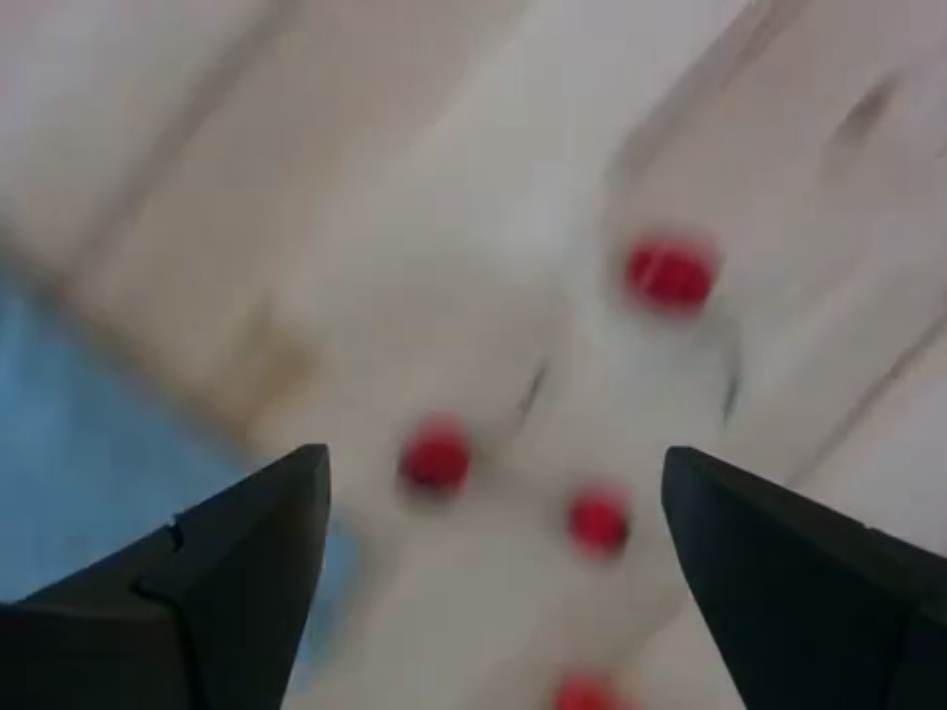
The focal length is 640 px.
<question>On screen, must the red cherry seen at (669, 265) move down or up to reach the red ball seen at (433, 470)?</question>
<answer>down</answer>
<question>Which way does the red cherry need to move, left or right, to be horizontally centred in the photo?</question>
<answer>left</answer>
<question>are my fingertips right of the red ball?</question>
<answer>yep</answer>
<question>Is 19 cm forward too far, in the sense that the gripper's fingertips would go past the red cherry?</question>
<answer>yep</answer>
